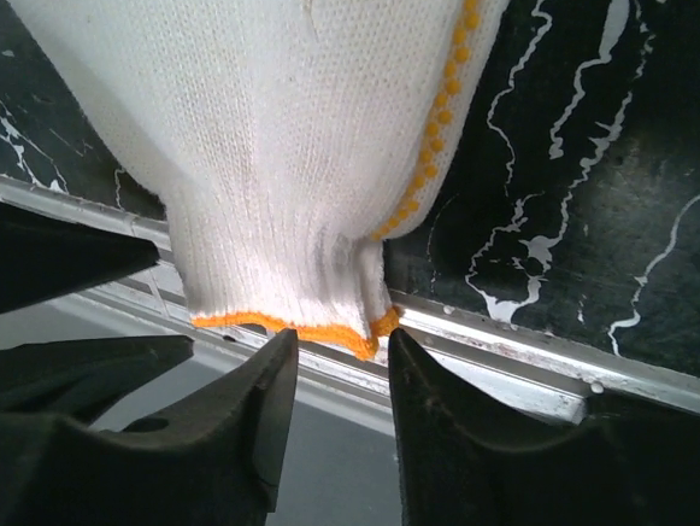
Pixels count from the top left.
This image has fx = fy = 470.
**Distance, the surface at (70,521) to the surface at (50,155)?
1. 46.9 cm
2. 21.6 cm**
2. 21.6 cm

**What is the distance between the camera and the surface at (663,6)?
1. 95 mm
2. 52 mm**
1. 95 mm

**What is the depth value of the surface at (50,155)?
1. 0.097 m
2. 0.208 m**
2. 0.208 m

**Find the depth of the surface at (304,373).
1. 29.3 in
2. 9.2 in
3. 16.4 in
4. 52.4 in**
2. 9.2 in

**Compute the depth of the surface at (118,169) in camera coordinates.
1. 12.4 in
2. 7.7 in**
2. 7.7 in

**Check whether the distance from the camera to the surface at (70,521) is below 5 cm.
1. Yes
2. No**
1. Yes

